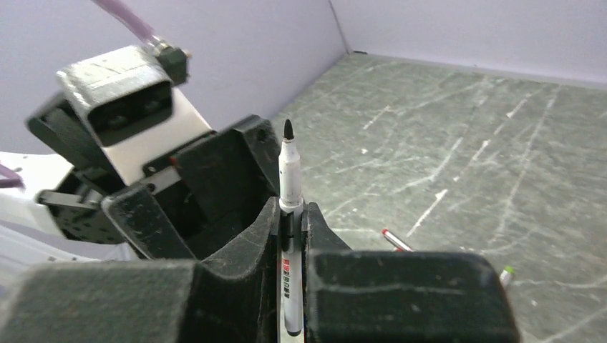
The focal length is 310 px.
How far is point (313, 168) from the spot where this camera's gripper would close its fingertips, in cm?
48.2

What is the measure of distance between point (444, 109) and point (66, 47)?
2.303 feet

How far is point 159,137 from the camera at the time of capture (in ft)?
0.589

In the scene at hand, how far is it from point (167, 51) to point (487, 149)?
0.488 m

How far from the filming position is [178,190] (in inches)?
7.23

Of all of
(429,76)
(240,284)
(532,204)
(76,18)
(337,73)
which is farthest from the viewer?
(337,73)

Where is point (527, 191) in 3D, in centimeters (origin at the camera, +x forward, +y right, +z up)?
(41.8, 29.7, -2.9)

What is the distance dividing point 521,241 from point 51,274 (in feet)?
1.506

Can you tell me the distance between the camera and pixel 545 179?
0.419 metres

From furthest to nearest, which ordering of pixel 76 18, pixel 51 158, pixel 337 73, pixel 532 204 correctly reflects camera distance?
pixel 337 73 → pixel 76 18 → pixel 532 204 → pixel 51 158

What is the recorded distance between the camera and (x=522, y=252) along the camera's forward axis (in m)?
0.373

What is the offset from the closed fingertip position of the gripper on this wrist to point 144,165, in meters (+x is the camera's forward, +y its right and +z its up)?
(0.027, -0.088, 0.021)

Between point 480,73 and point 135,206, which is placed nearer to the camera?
point 135,206

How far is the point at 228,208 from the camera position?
19.7 cm

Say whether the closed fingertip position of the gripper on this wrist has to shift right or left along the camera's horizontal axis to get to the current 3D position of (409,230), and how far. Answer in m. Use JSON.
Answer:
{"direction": "right", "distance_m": 0.153}

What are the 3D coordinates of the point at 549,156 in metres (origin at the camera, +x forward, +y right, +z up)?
(0.436, 0.341, 0.019)

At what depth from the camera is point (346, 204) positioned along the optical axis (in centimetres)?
53.6

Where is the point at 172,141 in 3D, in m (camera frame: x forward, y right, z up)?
(0.183, -0.081, 0.017)

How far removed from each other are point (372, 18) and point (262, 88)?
1.070 feet

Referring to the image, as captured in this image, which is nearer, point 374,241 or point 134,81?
point 134,81

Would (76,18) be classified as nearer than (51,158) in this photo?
No

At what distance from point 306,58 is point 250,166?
2.383 ft

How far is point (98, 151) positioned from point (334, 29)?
0.795m

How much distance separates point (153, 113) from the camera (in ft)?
0.547

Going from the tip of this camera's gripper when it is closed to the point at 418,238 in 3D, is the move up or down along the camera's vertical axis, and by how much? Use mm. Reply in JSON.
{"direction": "down", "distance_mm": 78}

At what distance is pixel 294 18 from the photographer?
31.11 inches

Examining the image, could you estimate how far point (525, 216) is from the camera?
399mm
